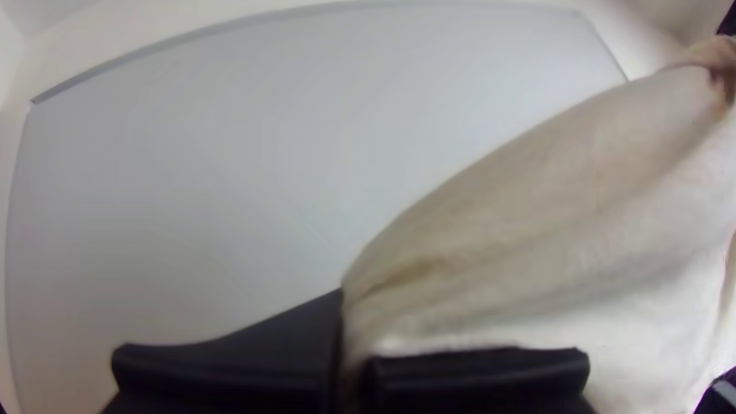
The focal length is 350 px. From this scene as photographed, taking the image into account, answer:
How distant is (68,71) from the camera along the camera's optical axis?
68.1 centimetres

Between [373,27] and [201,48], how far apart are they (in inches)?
17.19

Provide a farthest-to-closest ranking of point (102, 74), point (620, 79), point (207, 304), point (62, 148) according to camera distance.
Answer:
point (620, 79) > point (102, 74) > point (62, 148) > point (207, 304)

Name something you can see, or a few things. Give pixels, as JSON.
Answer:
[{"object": "t-shirt", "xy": [573, 221]}]

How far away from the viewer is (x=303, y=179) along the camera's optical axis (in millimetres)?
624

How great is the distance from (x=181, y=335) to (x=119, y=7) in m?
1.06

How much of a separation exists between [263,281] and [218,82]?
1.507 ft

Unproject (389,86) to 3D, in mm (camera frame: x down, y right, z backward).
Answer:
(-261, 49, -713)

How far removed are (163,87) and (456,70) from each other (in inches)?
27.46

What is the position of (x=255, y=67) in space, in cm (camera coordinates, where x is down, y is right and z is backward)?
(-31.9, -25.3, -70.8)

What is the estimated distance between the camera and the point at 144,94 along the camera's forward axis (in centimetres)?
66.8

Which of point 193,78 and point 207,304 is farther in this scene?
point 193,78

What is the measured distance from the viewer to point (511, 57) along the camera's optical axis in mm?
785

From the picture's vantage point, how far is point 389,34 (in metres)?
0.77

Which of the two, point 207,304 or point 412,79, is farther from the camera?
point 412,79

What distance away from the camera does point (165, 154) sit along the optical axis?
622 mm

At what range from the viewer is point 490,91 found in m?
0.73

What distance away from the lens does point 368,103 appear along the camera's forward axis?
692mm
